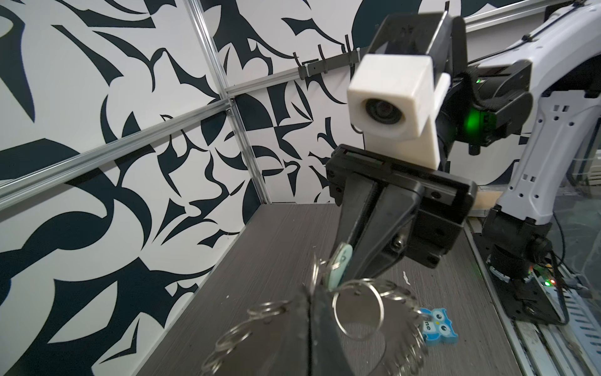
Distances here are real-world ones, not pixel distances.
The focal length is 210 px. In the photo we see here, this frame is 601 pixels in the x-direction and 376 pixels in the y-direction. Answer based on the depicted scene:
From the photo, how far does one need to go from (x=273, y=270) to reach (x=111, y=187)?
1.417 feet

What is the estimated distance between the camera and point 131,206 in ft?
1.641

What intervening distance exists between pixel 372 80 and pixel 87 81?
0.615m

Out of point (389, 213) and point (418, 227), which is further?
point (418, 227)

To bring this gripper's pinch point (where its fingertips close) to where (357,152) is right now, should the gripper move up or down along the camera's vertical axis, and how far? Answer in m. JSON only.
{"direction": "up", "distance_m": 0.071}

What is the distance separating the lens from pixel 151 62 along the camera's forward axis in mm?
554

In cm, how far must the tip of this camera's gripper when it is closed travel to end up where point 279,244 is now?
62.0

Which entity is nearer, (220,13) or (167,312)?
(167,312)

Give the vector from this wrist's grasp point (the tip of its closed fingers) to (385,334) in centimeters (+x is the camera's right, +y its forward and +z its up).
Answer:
(3.6, 0.1, -1.5)

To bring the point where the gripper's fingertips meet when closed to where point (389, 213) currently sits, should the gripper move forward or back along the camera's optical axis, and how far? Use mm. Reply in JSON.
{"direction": "forward", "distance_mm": 33}

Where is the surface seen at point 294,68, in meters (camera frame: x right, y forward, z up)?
(-0.044, 0.667, 0.331)

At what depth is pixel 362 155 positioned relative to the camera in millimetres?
162

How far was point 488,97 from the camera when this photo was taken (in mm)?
197

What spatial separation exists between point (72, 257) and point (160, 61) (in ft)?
1.572

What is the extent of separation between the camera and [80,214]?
1.377ft

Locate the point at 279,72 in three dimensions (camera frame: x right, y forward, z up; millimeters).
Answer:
(-97, 696, 333)

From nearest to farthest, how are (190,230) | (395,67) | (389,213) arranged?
(395,67), (389,213), (190,230)

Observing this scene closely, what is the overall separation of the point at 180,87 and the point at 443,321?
33.16 inches

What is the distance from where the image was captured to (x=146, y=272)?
523 mm

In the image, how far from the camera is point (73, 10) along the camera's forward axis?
41.8cm

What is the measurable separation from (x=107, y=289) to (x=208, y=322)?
225 mm

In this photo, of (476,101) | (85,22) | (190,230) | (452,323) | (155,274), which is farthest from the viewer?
(190,230)

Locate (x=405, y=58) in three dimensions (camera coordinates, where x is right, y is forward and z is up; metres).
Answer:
(0.039, 0.084, 0.045)

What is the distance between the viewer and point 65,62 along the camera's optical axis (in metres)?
0.405

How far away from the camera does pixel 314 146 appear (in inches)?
31.14

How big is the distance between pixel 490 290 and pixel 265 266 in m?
0.534

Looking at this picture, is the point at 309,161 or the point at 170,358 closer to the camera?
the point at 170,358
